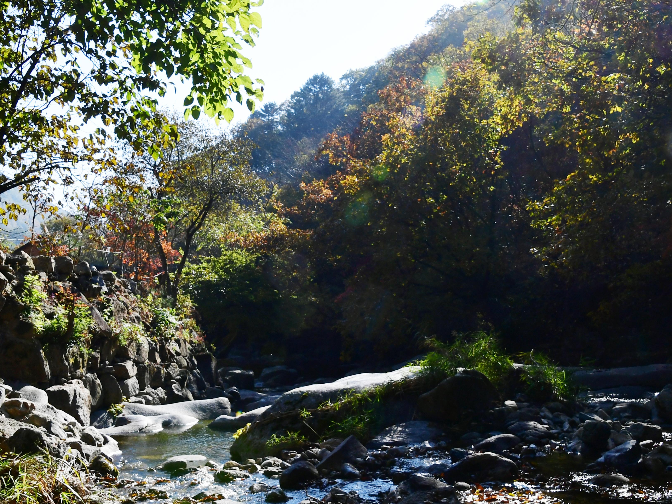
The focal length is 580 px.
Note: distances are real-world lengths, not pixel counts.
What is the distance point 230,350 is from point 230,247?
7.15 metres

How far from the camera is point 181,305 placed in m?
19.4

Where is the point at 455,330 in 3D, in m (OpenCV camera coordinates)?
(3.96, 2.59, 19.45)

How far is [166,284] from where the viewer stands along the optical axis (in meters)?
20.2

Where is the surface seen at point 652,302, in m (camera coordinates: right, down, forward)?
(8.14, 1.30, 15.07)

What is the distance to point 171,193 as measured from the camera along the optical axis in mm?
9015

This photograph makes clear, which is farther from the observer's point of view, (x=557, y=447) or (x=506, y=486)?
(x=557, y=447)

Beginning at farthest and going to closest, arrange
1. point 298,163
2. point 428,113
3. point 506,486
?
1. point 298,163
2. point 428,113
3. point 506,486

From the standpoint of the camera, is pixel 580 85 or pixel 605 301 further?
pixel 605 301

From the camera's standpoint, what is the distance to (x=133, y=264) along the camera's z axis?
1952 centimetres

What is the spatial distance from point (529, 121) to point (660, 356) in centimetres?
856

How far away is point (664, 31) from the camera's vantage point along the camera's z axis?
9.66 m

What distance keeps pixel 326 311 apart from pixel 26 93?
20.5m

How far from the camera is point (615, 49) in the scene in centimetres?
1074

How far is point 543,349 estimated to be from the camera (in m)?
17.3

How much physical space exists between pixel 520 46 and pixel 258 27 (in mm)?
12795

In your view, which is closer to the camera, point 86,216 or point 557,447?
point 557,447

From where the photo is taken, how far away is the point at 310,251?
24731mm

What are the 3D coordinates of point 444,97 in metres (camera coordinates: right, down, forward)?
(3.61, -5.10, 19.37)

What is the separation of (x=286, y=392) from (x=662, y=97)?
8243 millimetres

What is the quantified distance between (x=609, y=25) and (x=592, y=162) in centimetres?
252

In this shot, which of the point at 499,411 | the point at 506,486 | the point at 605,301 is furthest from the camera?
the point at 605,301

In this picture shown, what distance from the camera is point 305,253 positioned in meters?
27.2
